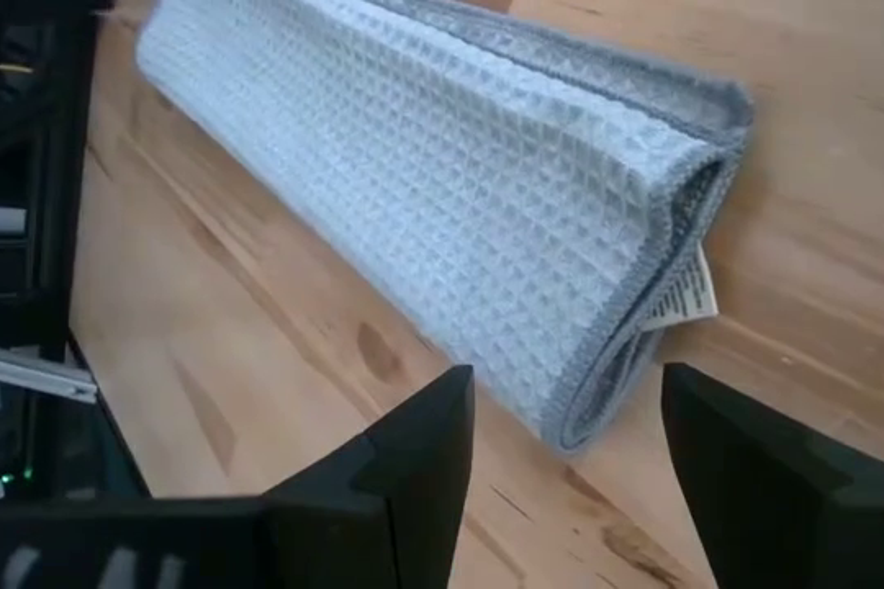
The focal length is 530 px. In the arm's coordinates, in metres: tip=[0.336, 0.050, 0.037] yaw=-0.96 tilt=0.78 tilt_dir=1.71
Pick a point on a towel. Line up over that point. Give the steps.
Towel: at (501, 157)
Where the gripper would land: (672, 362)
Error right in the picture ≈ -0.051 m
Error up in the picture ≈ 0.060 m
Picture right, in the arm's axes = (cos(yaw), sin(yaw)) = (cos(-0.96), sin(-0.96)) = (0.574, -0.819)
Picture up, in the arm's axes = (-sin(yaw), cos(yaw)) = (0.819, 0.574)
Move = error right × picture right + error up × picture up = -0.051 × (0.574, -0.819) + 0.060 × (0.819, 0.574) = (0.020, 0.076) m
Target = tip + move = (0.336, 0.050) + (0.020, 0.076) = (0.356, 0.126) m
Length of the move = √(0.020² + 0.076²) = 0.079 m
Already lined up (within 0.02 m)? 0.079 ≥ 0.02, so no
